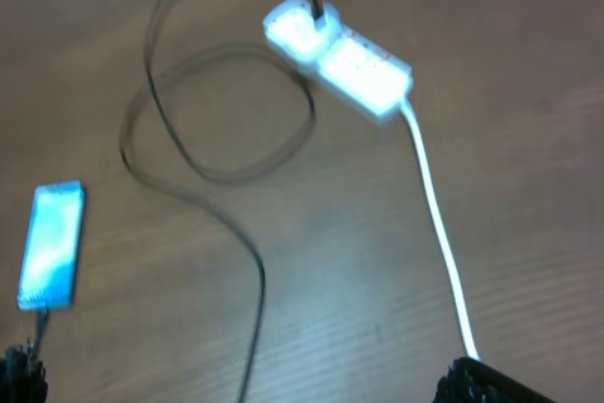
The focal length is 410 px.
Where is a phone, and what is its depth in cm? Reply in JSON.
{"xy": [56, 221], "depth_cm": 52.8}
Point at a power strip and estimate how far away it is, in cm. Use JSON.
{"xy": [365, 75], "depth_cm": 47.3}
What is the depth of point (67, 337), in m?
0.474
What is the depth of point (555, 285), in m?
0.374
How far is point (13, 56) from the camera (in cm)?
69.0
